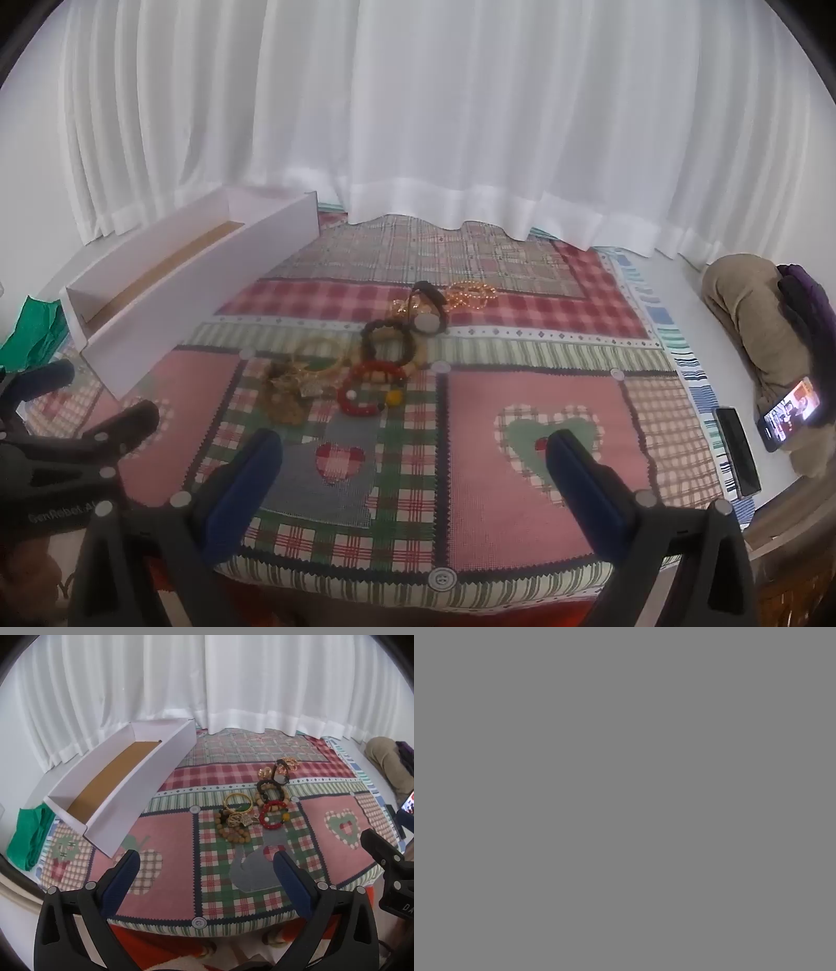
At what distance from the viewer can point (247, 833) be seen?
29.4 cm

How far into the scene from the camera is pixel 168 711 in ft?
2.031

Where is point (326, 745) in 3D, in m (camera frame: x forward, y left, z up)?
(0.526, -0.546, 0.273)

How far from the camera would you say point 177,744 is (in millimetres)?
432

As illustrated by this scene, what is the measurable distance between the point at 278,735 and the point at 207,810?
0.486m

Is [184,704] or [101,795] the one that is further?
[184,704]

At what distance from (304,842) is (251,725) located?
504mm

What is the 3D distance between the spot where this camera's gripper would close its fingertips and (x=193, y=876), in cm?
14.8

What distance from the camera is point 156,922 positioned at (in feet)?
0.652

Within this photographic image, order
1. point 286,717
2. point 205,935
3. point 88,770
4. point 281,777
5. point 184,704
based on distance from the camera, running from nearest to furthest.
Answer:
point 205,935 < point 281,777 < point 88,770 < point 286,717 < point 184,704

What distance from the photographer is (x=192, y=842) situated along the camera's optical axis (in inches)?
11.76

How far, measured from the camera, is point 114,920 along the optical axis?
19.4 centimetres

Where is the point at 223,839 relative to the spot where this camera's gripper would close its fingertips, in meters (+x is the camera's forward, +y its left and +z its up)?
(0.168, -0.034, -0.028)

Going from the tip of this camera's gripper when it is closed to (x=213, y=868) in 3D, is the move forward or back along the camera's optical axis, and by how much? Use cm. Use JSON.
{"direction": "forward", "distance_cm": 12.8}

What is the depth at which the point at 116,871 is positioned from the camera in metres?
0.075

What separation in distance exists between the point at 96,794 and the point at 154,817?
0.789 ft

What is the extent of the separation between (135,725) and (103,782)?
28.5 cm

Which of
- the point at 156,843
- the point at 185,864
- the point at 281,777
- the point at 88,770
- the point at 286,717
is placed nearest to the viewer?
the point at 185,864

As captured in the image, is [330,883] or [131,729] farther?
[131,729]

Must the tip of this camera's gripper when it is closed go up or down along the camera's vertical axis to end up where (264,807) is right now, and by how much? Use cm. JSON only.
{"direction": "up", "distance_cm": 3.2}

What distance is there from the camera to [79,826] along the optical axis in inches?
8.41

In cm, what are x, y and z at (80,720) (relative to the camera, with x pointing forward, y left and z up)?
(50.4, 59.5, 41.0)

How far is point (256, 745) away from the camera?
0.521m

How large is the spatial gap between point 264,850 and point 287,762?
0.315 meters

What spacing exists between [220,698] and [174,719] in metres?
0.189

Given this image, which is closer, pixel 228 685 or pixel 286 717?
pixel 228 685

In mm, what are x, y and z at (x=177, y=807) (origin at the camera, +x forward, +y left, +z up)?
(357, 64, -4)
